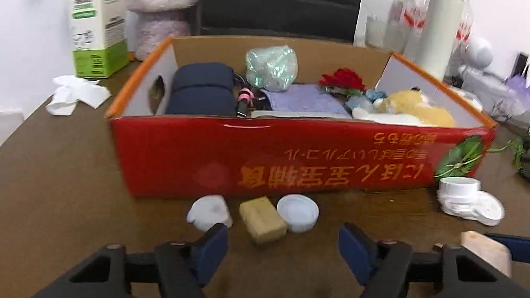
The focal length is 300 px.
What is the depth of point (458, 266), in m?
0.081
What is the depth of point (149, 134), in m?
0.168
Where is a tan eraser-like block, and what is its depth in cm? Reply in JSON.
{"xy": [262, 219], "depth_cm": 19.1}
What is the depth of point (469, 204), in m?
0.217
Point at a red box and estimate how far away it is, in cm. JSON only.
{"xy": [306, 157], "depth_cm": 20.2}
